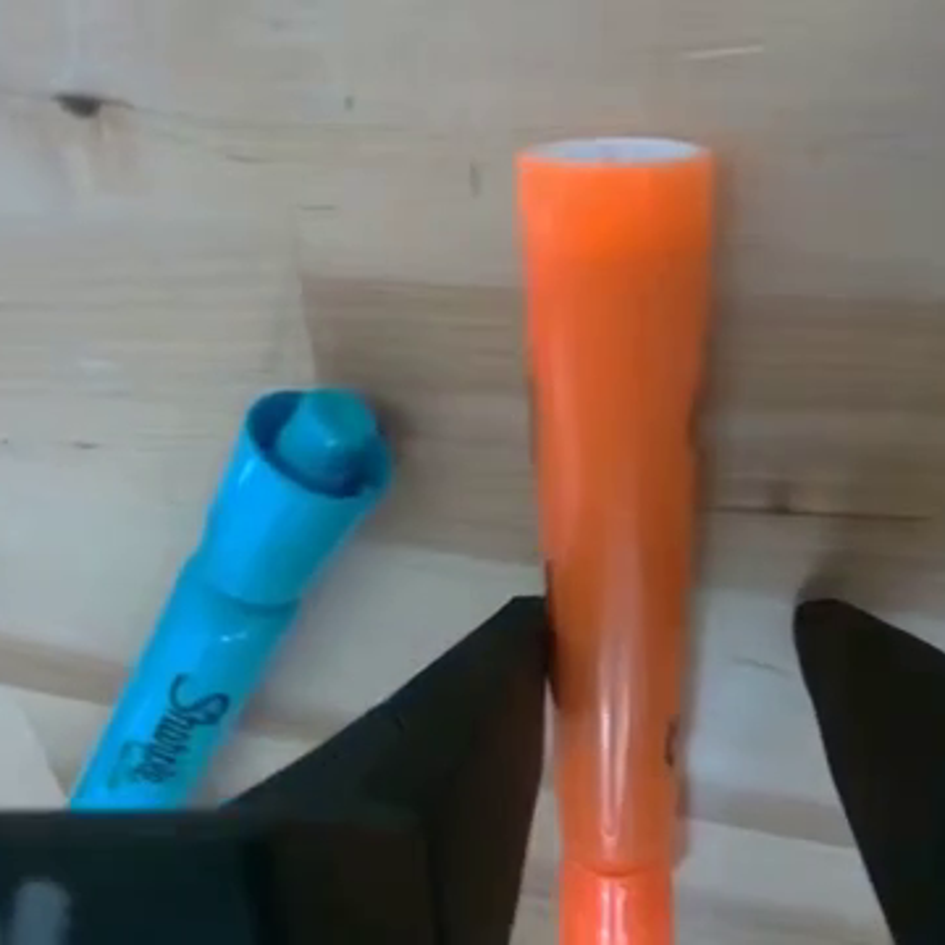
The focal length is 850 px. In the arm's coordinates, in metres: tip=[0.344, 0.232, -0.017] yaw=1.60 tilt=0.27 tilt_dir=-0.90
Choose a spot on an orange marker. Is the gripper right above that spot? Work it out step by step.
Orange marker: pixel (615, 450)
Going straight down, the gripper lands at: (680, 622)
Offset right in the image ≈ -0.006 m
Offset up in the image ≈ 0.033 m
Image right, in the arm's axes = (cos(yaw), sin(yaw)) = (cos(1.60), sin(1.60)) = (-0.029, 1.000)
Image up, in the arm's axes = (-sin(yaw), cos(yaw)) = (-1.000, -0.029)
Move = offset right × image right + offset up × image up = -0.006 × (-0.029, 1.000) + 0.033 × (-1.000, -0.029) = (-0.033, -0.007) m
New position = tip + move = (0.344, 0.232) + (-0.033, -0.007) = (0.311, 0.225) m
Length of the move = √((-0.033)² + (-0.007)²) = 0.034 m
Lined up (within 0.02 m)? 0.034 ≥ 0.02, so no
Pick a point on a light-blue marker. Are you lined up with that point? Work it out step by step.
Light-blue marker: pixel (255, 591)
Going straight down, the gripper lands at: (680, 622)
Offset right in the image ≈ -0.046 m
Offset up in the image ≈ 0.012 m
Image right, in the arm's axes = (cos(yaw), sin(yaw)) = (cos(1.60), sin(1.60)) = (-0.029, 1.000)
Image up, in the arm's axes = (-sin(yaw), cos(yaw)) = (-1.000, -0.029)
Move = offset right × image right + offset up × image up = -0.046 × (-0.029, 1.000) + 0.012 × (-1.000, -0.029) = (-0.011, -0.046) m
New position = tip + move = (0.344, 0.232) + (-0.011, -0.046) = (0.333, 0.186) m
Length of the move = √((-0.011)² + (-0.046)²) = 0.047 m
Lined up (within 0.02 m)? 0.047 ≥ 0.02, so no
